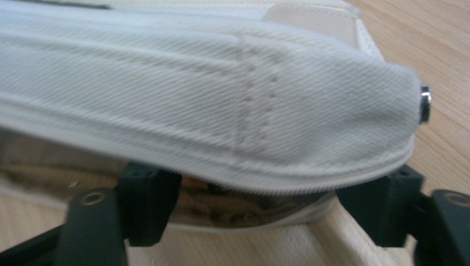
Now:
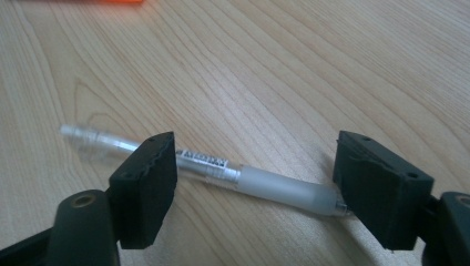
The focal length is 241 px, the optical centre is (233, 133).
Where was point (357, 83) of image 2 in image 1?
out of view
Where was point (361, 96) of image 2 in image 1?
out of view
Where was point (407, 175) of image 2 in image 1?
on the gripper
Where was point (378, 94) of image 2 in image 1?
out of view
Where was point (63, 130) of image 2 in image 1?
out of view
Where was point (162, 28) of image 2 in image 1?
out of view
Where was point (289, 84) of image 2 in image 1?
out of view
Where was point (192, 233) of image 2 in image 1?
out of view
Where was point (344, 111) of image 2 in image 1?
out of view
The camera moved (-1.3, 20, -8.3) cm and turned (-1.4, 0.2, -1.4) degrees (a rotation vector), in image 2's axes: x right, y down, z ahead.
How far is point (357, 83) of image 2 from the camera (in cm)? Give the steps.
Same point in image 1: out of view, so can't triangulate
Depth ~ 12.6 cm
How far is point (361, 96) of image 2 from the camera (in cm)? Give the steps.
Same point in image 1: out of view, so can't triangulate
Depth ~ 12.3 cm
